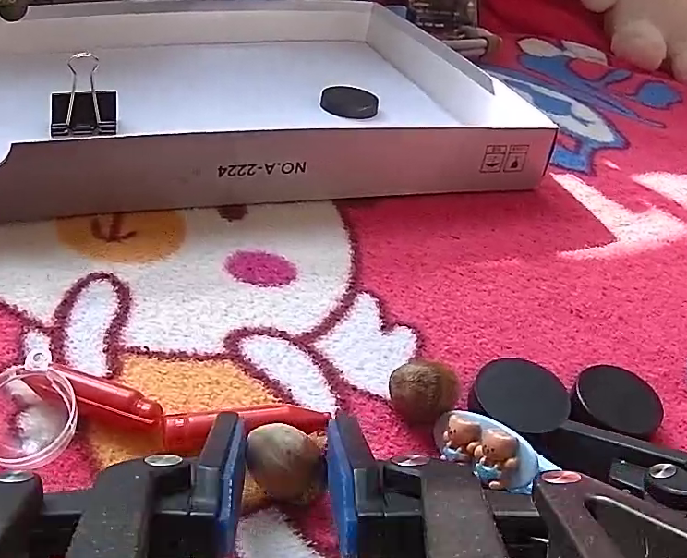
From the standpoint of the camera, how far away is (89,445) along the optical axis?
175 millimetres

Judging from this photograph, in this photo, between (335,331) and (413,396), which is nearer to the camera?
(413,396)

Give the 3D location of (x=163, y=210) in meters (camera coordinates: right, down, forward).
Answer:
(-0.073, -0.028, 0.275)

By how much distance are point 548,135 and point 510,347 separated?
0.133m

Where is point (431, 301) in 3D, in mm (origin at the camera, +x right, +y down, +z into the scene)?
(33, 8, 257)

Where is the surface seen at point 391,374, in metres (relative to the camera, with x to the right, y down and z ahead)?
(0.015, 0.031, 0.220)

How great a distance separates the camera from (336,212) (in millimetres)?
296

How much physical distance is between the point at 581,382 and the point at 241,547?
4.88 inches

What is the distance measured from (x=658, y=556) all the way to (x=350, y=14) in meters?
0.466

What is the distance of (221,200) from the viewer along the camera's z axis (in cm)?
28.2

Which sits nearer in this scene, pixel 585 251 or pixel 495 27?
pixel 585 251

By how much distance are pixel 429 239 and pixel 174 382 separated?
0.134 m

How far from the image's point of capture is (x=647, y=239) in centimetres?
32.3

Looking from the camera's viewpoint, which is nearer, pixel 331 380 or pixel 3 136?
pixel 331 380

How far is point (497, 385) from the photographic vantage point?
217 millimetres

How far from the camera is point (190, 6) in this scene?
1.444ft

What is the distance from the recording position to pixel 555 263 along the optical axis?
0.961ft

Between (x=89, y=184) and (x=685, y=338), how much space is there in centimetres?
25.0

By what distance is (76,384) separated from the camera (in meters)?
0.179

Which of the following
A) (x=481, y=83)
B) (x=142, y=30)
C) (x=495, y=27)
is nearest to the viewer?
(x=481, y=83)

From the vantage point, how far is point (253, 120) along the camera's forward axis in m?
0.359

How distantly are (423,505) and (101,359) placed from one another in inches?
5.45

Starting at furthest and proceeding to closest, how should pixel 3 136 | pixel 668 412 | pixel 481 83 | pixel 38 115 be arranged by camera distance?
pixel 481 83
pixel 38 115
pixel 3 136
pixel 668 412
